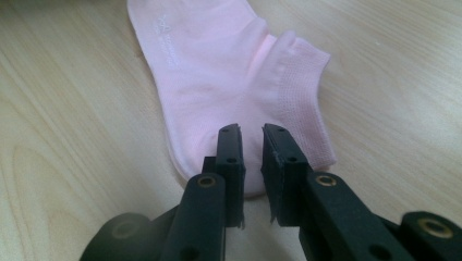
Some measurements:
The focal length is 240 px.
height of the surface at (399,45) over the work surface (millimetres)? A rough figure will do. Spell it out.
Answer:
Zero millimetres.
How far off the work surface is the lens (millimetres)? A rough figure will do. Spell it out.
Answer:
One hundred eight millimetres.
